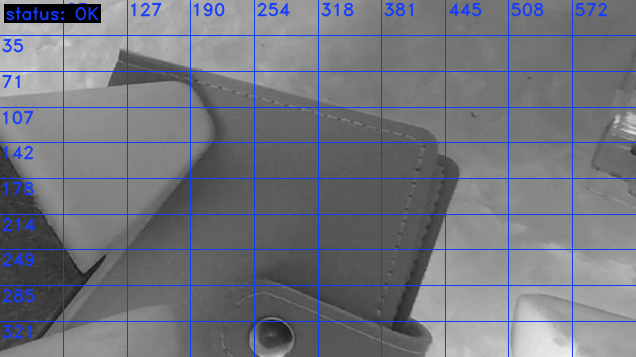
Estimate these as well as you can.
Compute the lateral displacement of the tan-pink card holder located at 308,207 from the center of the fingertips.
Left 8 millimetres.
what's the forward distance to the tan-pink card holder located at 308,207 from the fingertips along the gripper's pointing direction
20 millimetres.
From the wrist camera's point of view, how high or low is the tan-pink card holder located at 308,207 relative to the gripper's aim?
Up 13 millimetres.
